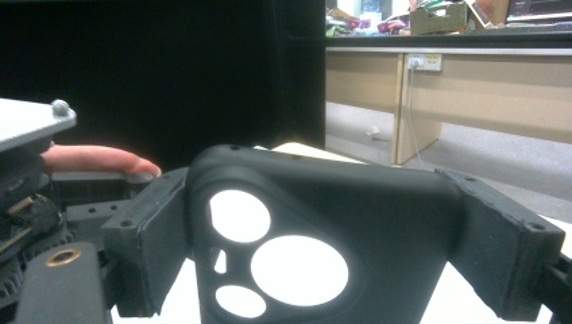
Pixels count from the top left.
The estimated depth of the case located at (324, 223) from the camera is 0.082 m.
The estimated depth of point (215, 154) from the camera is 0.084 m.
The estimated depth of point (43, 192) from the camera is 0.153 m.
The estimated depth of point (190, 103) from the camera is 1.301 m.
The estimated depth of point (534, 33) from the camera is 0.826 m.
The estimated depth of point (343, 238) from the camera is 0.083 m.
